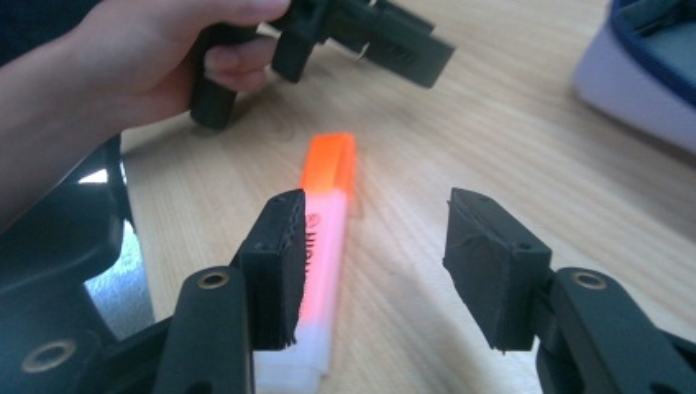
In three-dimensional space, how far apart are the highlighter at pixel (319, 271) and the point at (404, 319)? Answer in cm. 3.6cm.
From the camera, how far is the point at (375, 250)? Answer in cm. 15.2cm.
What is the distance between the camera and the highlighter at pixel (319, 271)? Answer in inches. 5.3in.
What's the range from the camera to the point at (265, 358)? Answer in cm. 11.9cm.
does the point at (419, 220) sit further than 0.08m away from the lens Yes.
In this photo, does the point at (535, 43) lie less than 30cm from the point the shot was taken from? Yes.
